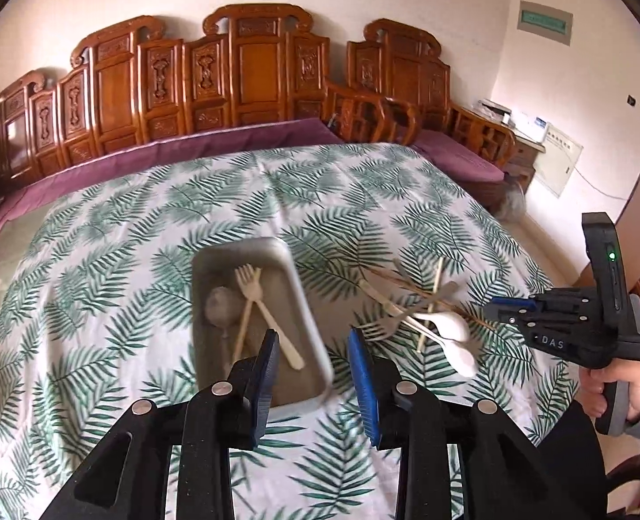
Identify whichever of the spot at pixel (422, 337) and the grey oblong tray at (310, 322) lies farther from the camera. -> spot at pixel (422, 337)
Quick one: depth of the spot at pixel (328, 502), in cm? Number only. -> 17.6
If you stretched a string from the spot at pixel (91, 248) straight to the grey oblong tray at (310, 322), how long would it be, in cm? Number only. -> 42.5
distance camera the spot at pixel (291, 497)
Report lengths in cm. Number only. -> 17.7
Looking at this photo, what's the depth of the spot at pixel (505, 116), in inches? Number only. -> 53.1
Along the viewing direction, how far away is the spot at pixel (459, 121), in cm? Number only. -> 131.9
